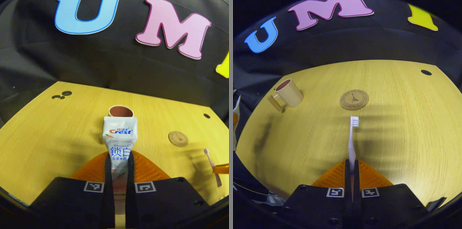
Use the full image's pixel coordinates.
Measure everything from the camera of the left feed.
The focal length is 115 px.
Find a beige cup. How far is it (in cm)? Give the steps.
Pixel: (121, 111)
Endpoints: (109, 110), (132, 111)
Span in pixels = sqrt((132 - 109)**2 + (111 - 110)**2) = 23 px
Real span ~ 7.1 cm
Depth = focal length * real span / span in pixels = 115 * 7.1 / 23 = 35.5 cm
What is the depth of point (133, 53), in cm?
48.2
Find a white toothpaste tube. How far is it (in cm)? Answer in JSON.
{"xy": [119, 139], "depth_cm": 13.0}
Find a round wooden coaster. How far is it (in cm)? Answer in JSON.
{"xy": [178, 138], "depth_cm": 37.5}
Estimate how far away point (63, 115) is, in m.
0.403
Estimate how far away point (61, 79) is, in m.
0.603
